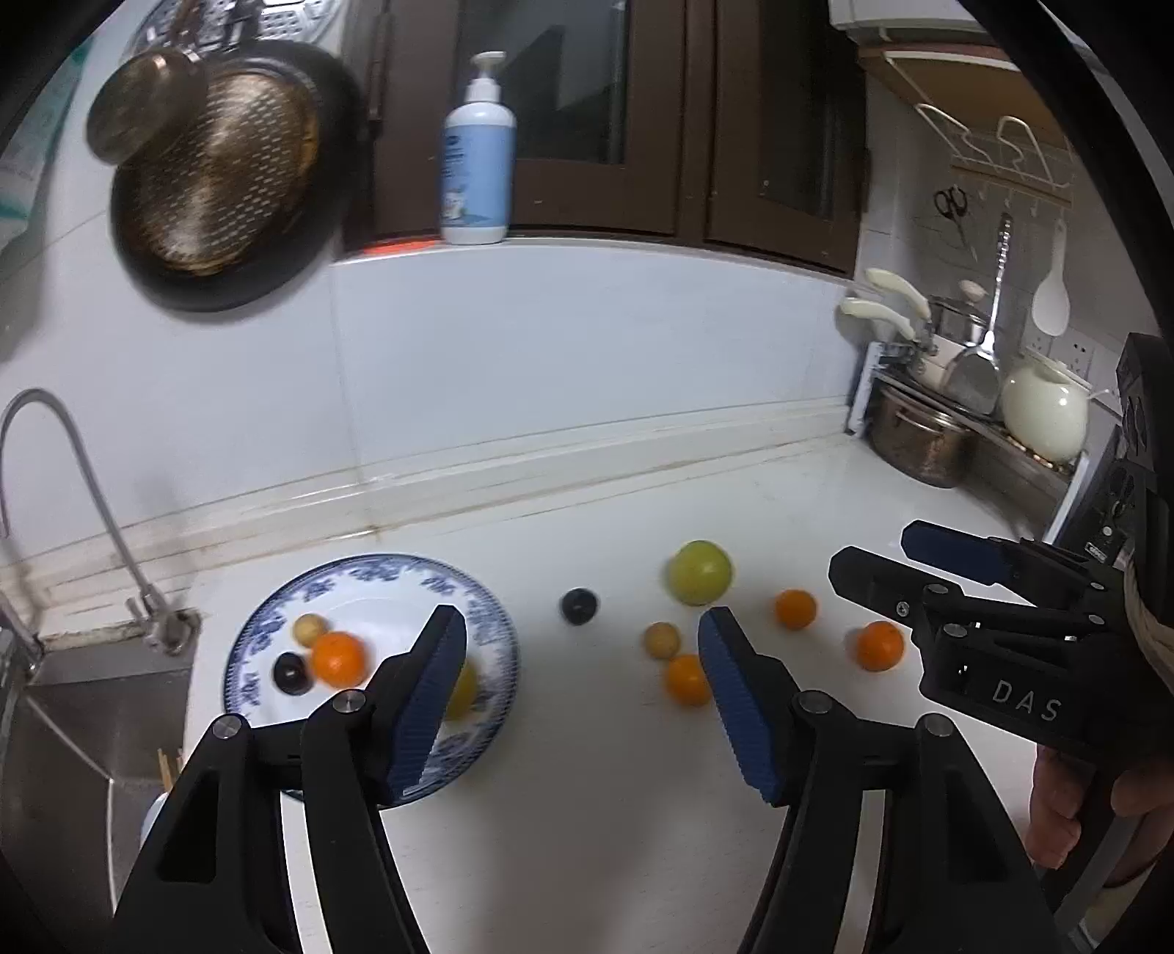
If only the left half of the picture were kept, would the part of the blue-patterned plate at pixel column 381, row 597 be cropped out? no
Would a line sliding down from the top of the photo reach the soap bottle at pixel column 478, row 130 before the yellow-green fruit at pixel column 698, row 571? yes
Sweeping a ruler's edge bottom-to-top across the picture, which object does it meet first, the soap bottle at pixel column 478, row 130 or the yellow-green fruit at pixel column 698, row 571? the yellow-green fruit
Starting at the soap bottle at pixel column 478, row 130 in the picture, which horizontal direction leads toward the yellow-green fruit at pixel column 698, row 571, left or right? right
